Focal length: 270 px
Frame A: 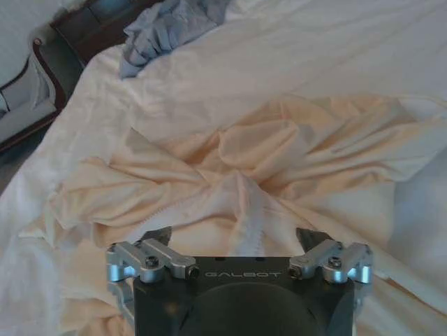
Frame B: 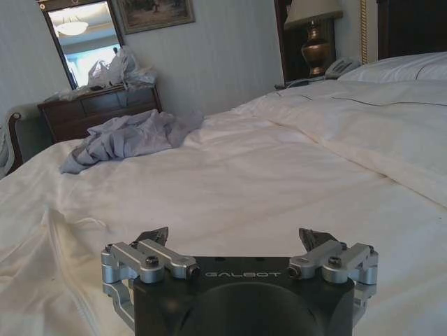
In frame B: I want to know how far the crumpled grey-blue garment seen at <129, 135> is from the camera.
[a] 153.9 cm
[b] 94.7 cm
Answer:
b
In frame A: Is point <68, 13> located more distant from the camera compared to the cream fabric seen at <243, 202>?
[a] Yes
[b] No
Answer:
a
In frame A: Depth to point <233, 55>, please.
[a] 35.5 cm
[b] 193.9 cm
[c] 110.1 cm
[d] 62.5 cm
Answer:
d
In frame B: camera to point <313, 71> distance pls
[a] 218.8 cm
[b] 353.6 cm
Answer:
a
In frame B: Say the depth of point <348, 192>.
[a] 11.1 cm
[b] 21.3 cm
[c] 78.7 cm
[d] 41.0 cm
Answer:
d
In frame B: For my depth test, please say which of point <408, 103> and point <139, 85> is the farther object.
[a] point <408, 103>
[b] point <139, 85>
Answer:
b
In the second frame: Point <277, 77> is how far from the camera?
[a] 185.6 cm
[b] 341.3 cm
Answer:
b
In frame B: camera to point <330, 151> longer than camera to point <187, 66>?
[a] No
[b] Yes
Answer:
a
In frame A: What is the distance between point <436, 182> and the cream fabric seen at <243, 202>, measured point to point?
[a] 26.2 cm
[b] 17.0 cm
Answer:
b
